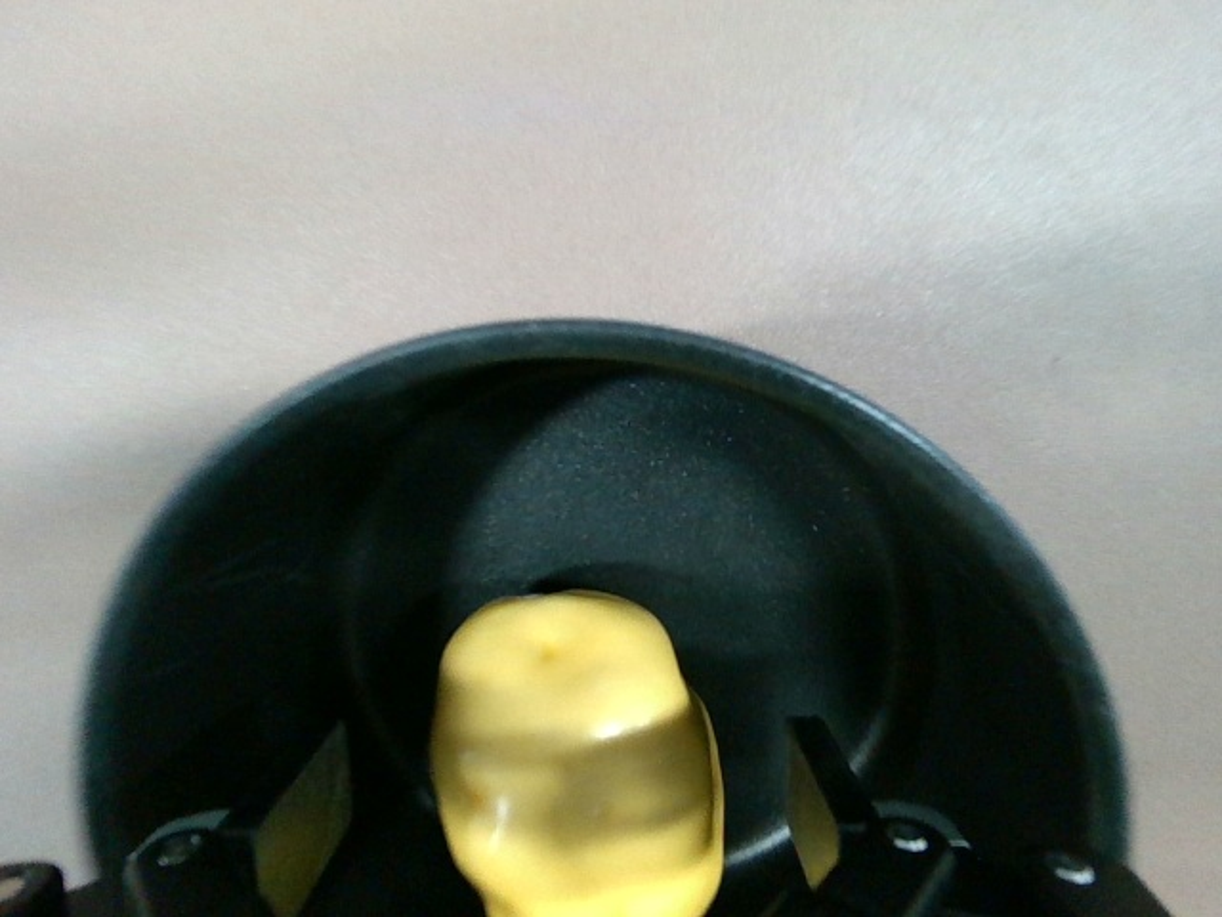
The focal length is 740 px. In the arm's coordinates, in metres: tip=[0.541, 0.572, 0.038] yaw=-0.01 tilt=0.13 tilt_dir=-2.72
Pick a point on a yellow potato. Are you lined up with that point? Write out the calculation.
Yellow potato: pixel (573, 755)
Where the gripper would land: (566, 730)
Gap right in the image ≈ 0.004 m
Gap up in the image ≈ 0.003 m
Image right, in the arm's axes = (cos(yaw), sin(yaw)) = (cos(-0.01), sin(-0.01)) = (1.000, -0.010)
Image up, in the arm's axes = (-sin(yaw), cos(yaw)) = (0.010, 1.000)
Move = gap right × image right + gap up × image up = 0.004 × (1.000, -0.010) + 0.003 × (0.010, 1.000) = (0.004, 0.003) m
Target = tip + move = (0.541, 0.572) + (0.004, 0.003) = (0.545, 0.575) m
Length of the move = √(0.004² + 0.003²) = 0.005 m
Lined up (within 0.02 m)? 0.005 < 0.02, so yes
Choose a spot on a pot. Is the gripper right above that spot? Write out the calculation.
Pot: pixel (631, 459)
Where the gripper would land: (566, 730)
Gap right in the image ≈ 0.012 m
Gap up in the image ≈ 0.055 m
Image right, in the arm's axes = (cos(yaw), sin(yaw)) = (cos(-0.01), sin(-0.01)) = (1.000, -0.010)
Image up, in the arm's axes = (-sin(yaw), cos(yaw)) = (0.010, 1.000)
Move = gap right × image right + gap up × image up = 0.012 × (1.000, -0.010) + 0.055 × (0.010, 1.000) = (0.013, 0.055) m
Target = tip + move = (0.541, 0.572) + (0.013, 0.055) = (0.554, 0.627) m
Length of the move = √(0.013² + 0.055²) = 0.057 m
Lined up (within 0.02 m)? 0.057 ≥ 0.02, so no
